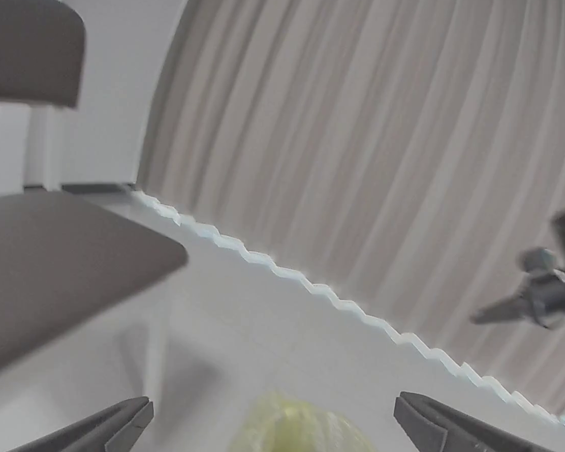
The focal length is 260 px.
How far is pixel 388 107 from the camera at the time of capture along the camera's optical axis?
129.3 centimetres

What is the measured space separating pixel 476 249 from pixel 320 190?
34.31 inches

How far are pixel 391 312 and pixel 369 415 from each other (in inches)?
28.83

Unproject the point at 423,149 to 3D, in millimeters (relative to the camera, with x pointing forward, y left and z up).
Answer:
(1245, -705, 398)

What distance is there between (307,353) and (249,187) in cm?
106.1

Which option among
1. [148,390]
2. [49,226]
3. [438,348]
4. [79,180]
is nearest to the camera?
[49,226]

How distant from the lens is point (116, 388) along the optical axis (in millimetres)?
497

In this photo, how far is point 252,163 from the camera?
1.620 meters

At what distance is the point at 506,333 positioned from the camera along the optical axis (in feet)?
3.540

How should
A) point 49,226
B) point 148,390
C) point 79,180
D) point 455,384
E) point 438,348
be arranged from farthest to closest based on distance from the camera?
point 79,180, point 438,348, point 455,384, point 148,390, point 49,226

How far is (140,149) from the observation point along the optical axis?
6.377 ft

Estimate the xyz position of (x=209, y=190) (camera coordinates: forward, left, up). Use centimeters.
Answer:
(172.9, 48.4, 24.0)

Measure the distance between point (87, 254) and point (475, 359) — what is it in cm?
172.5

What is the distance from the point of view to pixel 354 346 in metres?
1.077

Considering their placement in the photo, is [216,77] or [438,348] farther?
[216,77]

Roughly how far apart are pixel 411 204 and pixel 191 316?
45.20 inches

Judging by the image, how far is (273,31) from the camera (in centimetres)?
149.6

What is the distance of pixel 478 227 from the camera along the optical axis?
45.29 inches

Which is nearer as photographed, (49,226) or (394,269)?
(49,226)

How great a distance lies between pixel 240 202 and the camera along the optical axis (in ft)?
5.489

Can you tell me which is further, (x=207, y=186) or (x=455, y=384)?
(x=207, y=186)

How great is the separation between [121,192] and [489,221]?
2523 mm

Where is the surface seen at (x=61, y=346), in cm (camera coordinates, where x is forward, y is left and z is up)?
(17.8, 20.6, -10.4)
